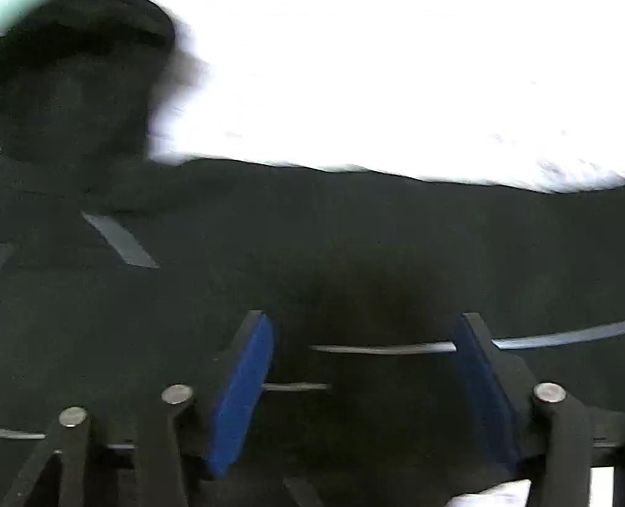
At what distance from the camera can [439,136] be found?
0.35m

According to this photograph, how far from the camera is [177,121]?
14.58 inches

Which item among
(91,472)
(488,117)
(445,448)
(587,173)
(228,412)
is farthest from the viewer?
(488,117)

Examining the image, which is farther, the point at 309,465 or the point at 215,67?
the point at 215,67

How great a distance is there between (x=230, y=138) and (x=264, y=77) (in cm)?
9.5

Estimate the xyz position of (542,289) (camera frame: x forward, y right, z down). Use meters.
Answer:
(0.251, 0.172, 0.031)

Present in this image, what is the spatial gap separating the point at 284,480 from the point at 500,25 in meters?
0.48

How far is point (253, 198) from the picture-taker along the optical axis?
299mm

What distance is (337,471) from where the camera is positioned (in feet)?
0.70

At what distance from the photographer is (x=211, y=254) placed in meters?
0.28

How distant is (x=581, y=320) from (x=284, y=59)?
1.338ft

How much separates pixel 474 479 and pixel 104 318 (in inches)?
11.26

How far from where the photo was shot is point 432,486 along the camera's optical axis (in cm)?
20.6

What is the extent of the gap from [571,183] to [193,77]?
16.26 inches

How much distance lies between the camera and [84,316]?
261 millimetres

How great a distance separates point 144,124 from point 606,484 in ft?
1.69

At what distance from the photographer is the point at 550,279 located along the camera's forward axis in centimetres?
25.2

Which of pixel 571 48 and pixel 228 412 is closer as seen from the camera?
pixel 228 412

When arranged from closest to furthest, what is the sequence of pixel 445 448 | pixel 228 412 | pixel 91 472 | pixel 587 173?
1. pixel 91 472
2. pixel 228 412
3. pixel 445 448
4. pixel 587 173

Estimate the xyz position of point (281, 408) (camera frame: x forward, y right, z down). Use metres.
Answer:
(0.234, -0.022, 0.100)

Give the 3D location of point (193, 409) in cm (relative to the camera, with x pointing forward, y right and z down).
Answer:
(8.1, -2.8, 3.6)

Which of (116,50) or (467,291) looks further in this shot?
(116,50)

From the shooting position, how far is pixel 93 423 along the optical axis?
0.08m
